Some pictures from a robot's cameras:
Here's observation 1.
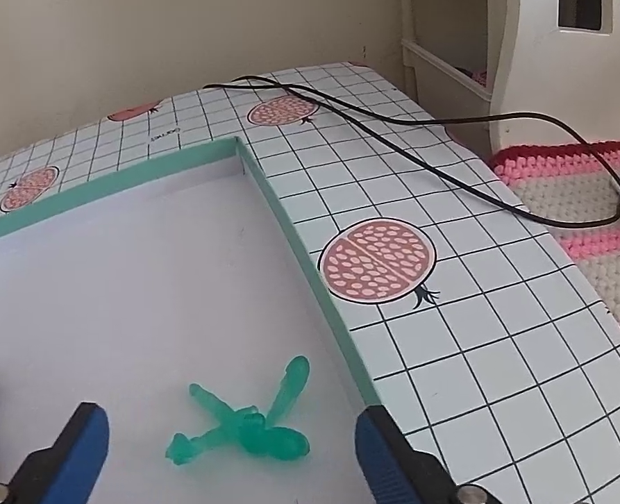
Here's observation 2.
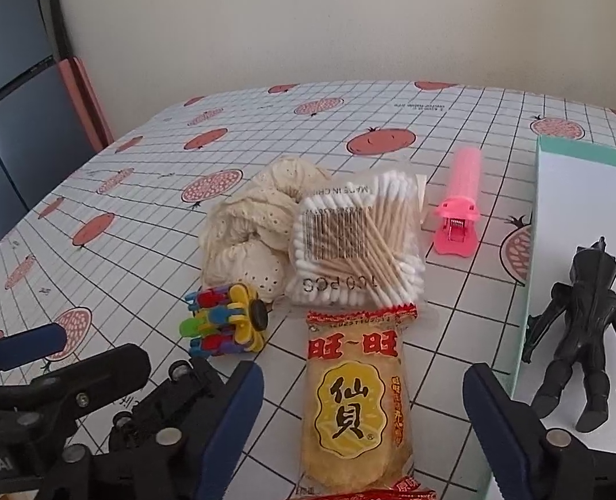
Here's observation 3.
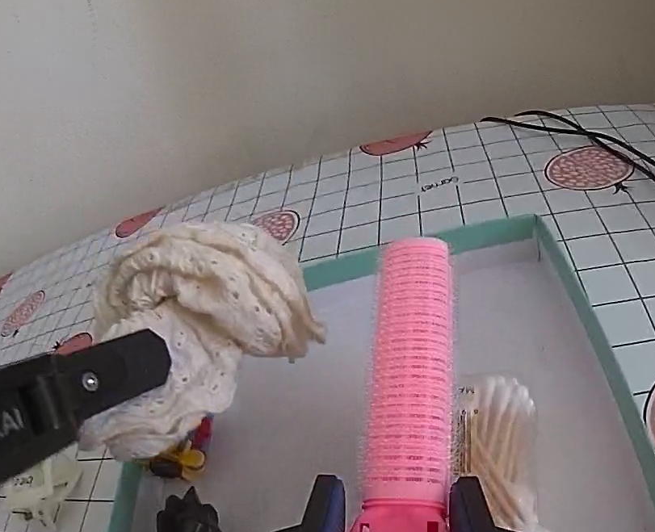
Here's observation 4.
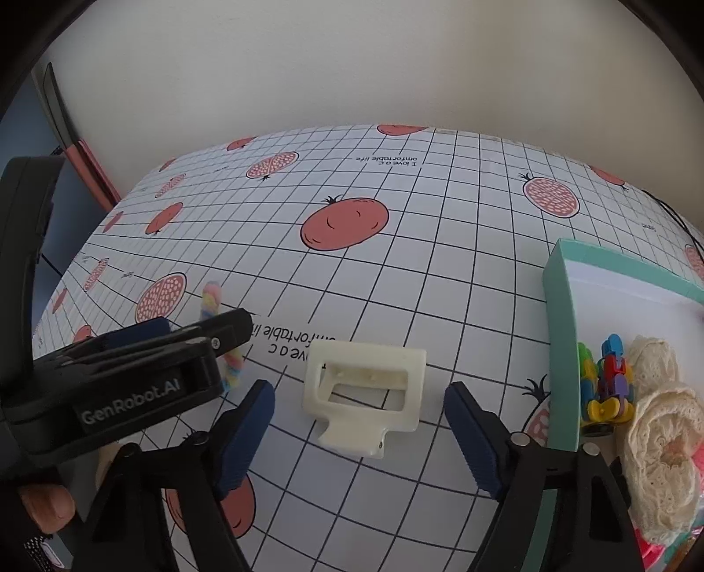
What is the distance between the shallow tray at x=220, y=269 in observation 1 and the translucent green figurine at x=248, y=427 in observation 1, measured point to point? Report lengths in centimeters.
9.9 cm
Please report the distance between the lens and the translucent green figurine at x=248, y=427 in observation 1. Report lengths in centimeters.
15.4 cm
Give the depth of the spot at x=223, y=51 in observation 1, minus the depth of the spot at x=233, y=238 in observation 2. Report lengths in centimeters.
24.5 cm
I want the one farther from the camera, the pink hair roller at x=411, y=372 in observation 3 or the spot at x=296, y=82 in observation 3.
the spot at x=296, y=82 in observation 3
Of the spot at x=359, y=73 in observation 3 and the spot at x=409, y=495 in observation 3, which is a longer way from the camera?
the spot at x=359, y=73 in observation 3
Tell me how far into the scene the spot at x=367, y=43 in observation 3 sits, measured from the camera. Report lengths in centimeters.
44.1 cm
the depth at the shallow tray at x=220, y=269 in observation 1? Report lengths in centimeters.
22.9 cm
